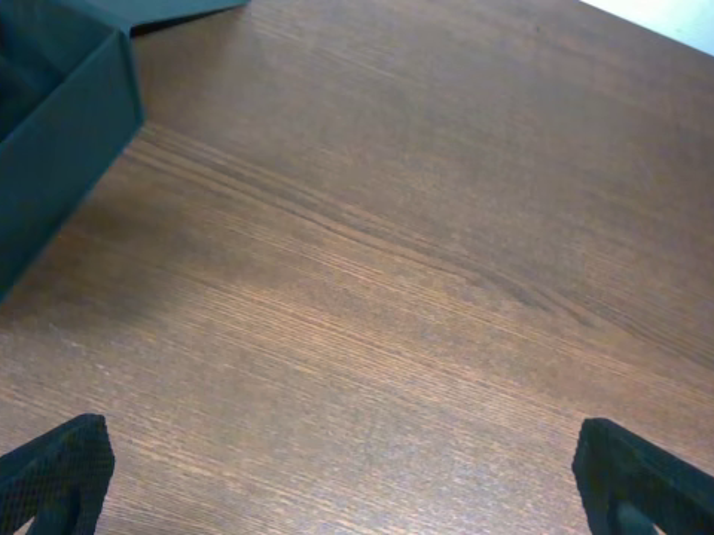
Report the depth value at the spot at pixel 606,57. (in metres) 0.539 m.
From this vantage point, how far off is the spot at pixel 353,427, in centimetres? 30.0 cm.
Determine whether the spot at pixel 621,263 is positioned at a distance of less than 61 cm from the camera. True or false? True.
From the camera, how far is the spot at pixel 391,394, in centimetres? 31.5 cm.
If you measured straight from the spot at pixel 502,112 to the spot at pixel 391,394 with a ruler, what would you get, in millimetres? 292 mm.
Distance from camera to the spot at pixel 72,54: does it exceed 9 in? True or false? True.
